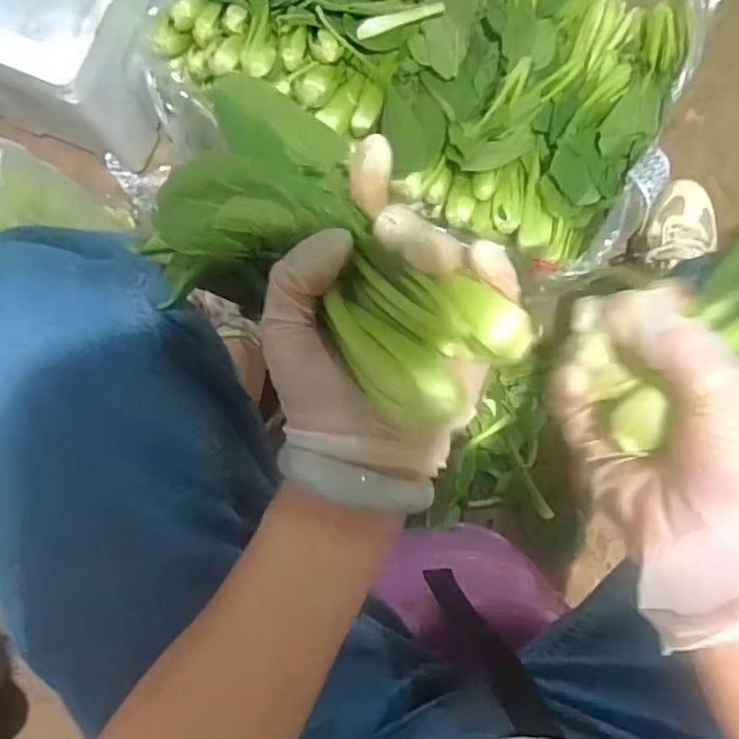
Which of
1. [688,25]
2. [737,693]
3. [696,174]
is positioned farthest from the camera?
[696,174]

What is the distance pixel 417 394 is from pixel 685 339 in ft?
0.32

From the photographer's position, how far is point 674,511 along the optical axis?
0.23 meters

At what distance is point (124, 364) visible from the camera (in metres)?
0.26

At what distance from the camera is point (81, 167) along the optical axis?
79.8 cm

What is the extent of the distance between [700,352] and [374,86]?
17.60 inches

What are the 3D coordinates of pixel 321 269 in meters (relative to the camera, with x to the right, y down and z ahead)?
(-0.020, -0.041, 0.253)

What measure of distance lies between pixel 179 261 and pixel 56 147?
2.011 ft

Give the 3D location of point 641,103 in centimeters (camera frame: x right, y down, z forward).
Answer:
(27.4, -26.8, 61.7)

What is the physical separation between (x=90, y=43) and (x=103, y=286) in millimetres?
383

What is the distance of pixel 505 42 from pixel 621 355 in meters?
0.50

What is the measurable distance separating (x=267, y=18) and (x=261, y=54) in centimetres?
5.0

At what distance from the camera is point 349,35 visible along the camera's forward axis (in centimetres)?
57.2

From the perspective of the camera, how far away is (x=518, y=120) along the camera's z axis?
0.63m

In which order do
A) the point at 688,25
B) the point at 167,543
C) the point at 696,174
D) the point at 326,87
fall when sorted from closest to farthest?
the point at 167,543
the point at 326,87
the point at 688,25
the point at 696,174

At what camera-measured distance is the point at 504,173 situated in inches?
24.47

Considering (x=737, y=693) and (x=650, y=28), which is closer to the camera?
(x=737, y=693)

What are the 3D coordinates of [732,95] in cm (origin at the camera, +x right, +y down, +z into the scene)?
(46.2, -34.8, 77.8)

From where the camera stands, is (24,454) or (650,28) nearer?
(24,454)

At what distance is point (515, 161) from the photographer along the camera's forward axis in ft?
2.06

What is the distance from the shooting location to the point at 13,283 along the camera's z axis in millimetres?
242

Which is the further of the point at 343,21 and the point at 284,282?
the point at 343,21

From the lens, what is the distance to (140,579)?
26.8 cm
